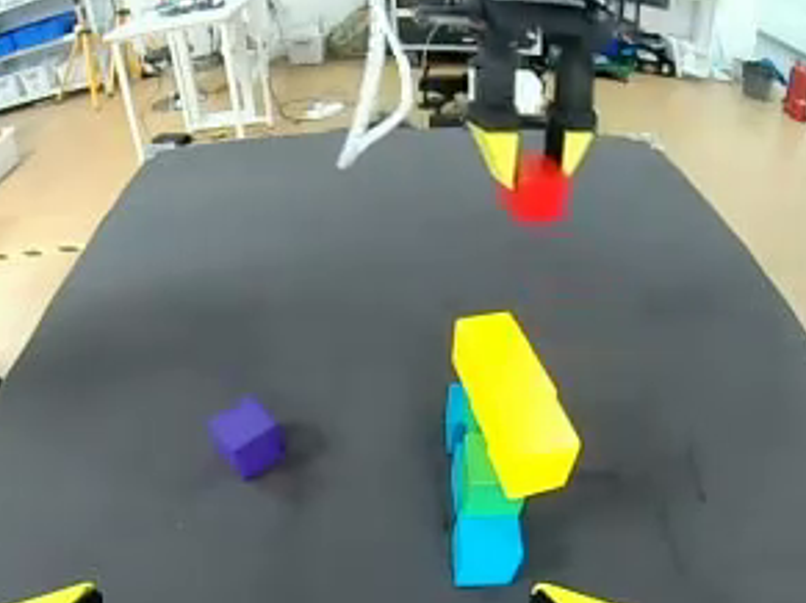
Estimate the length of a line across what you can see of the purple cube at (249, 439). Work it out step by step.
True span ≈ 4.1 cm
Edges: (228, 414), (273, 466)
Apparent span = √((273 - 228)² + (466 - 414)²) = 69 px
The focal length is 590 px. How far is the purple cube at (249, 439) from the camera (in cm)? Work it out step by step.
Distance from the camera = focal length · true span / apparent span = 590 · 4.1 / 69 = 35.1 cm
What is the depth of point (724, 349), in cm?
38.6
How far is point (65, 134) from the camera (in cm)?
306.8
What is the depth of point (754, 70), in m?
3.092
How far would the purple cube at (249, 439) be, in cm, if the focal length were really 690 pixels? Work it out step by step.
Distance from the camera = focal length · true span / apparent span = 690 · 4.1 / 69 = 41.0 cm
